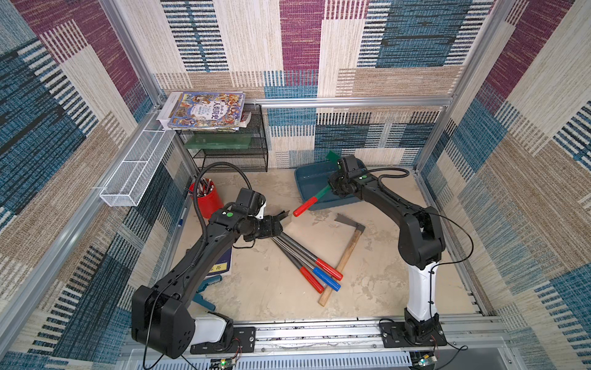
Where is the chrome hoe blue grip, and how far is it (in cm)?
(326, 278), 82.1 cm
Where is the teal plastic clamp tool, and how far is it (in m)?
(199, 299), 0.819 m
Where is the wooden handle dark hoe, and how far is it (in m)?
(359, 228), 0.982 m
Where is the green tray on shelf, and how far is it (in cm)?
(196, 141), 101.0 cm
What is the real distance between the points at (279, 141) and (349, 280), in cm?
69.7
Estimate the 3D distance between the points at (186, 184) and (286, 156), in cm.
52.8
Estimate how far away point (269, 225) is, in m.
0.720
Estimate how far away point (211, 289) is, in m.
0.860
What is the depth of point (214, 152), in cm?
116.7
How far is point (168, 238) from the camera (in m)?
1.019
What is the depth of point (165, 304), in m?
0.437
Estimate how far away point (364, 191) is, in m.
0.700
